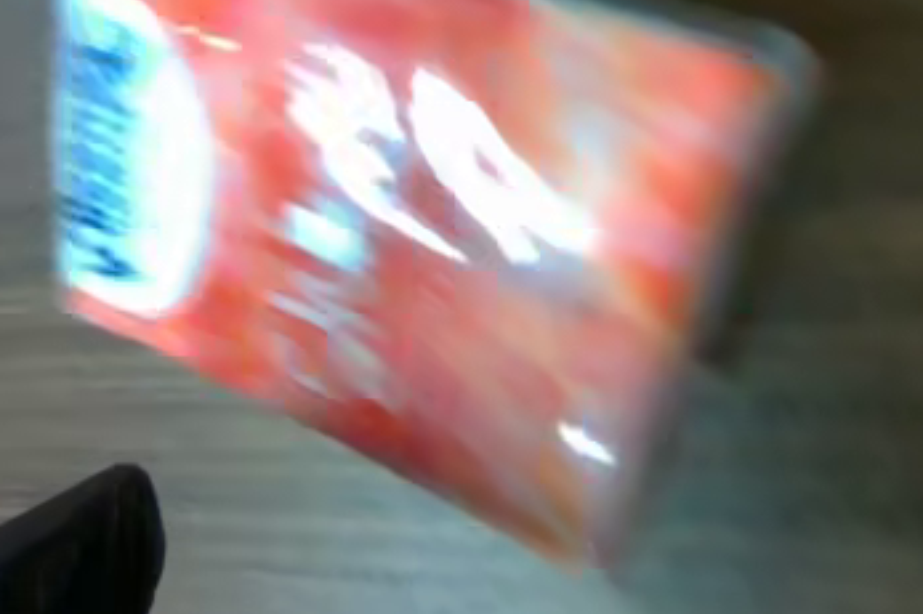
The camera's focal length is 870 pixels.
The TCP must translate sideways to align with the red packet near (x=408, y=211), by 1.5cm to the left.
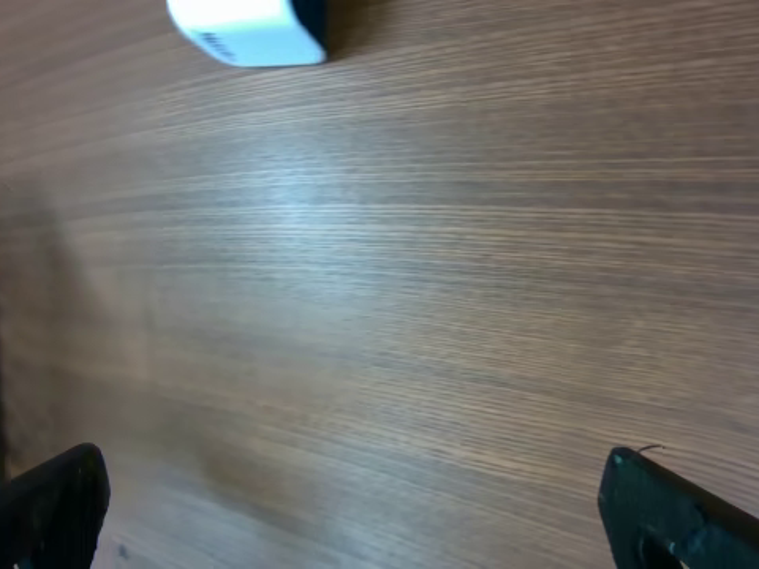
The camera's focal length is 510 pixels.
The TCP must translate sideways to align with the white scanner near (x=249, y=29), by 6.3cm to the left.
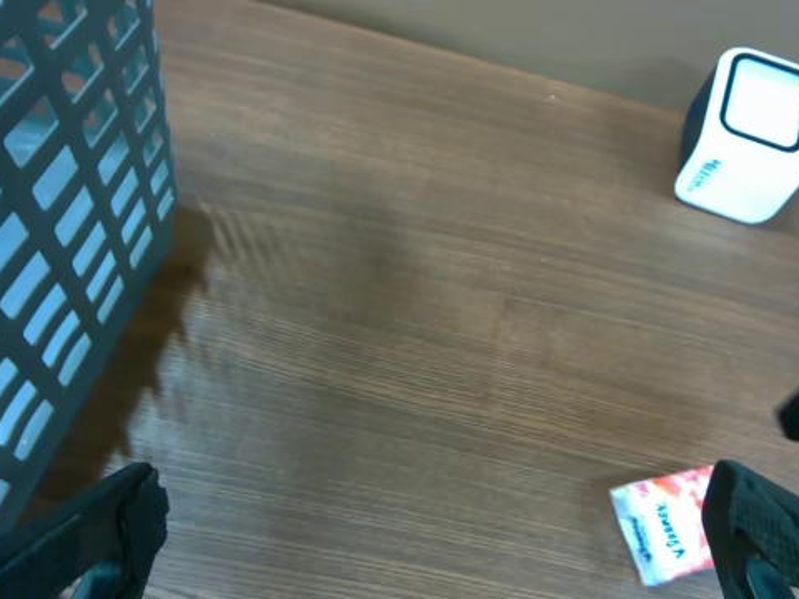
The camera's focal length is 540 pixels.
The TCP must translate sideways to align with the grey basket near (x=17, y=250), by 15.0cm to the left.
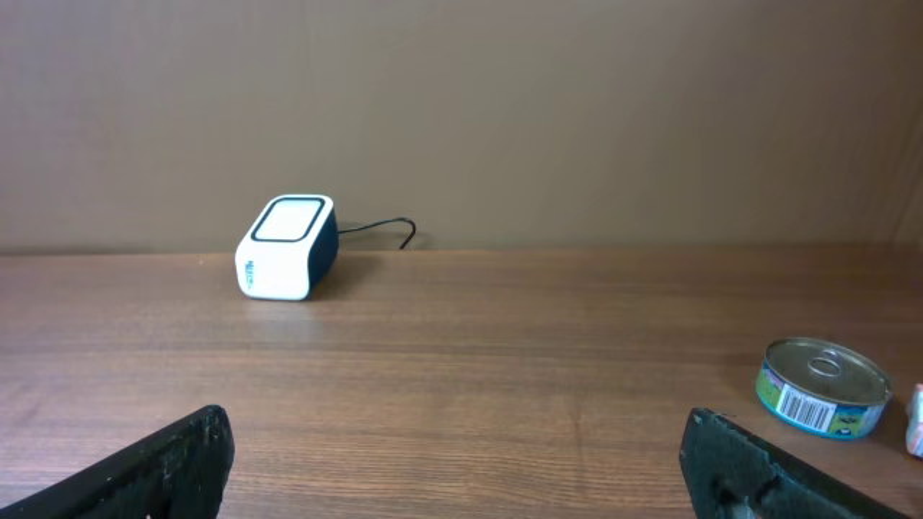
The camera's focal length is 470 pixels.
The TCP must translate sideways to align with the green tin can near (x=822, y=388), by 25.7cm to the right.
